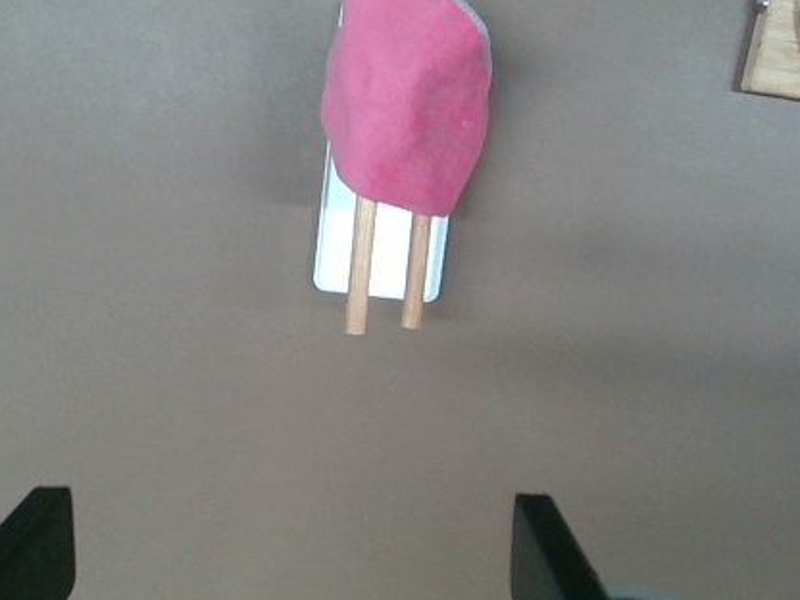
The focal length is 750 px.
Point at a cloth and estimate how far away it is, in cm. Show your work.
Pixel: (406, 89)
Endpoints: (329, 52), (488, 93)
Apparent size = √((488 − 329)² + (93 − 52)²) = 164 px
Real size ≈ 11.1 cm
Distance from the camera = focal length × real size / apparent size = 750 × 11.1 / 164 = 50.8 cm
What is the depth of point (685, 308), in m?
0.620
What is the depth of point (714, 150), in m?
0.600
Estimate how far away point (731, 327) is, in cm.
62.0
